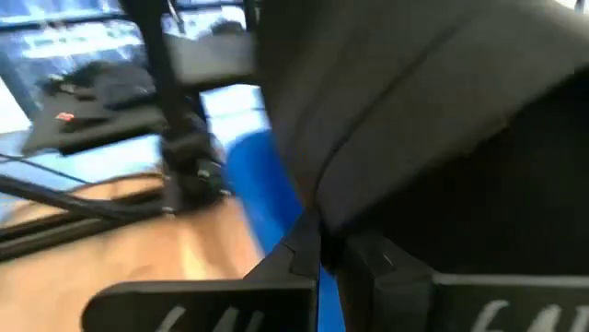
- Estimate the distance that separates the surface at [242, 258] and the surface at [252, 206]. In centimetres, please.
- 20.0 centimetres.
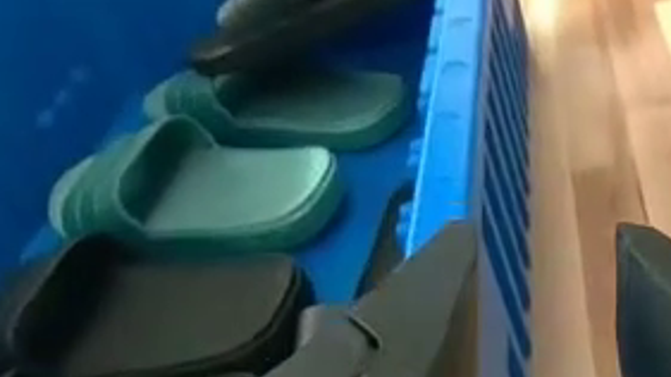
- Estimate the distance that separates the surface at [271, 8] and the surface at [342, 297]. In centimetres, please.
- 21.8 centimetres.
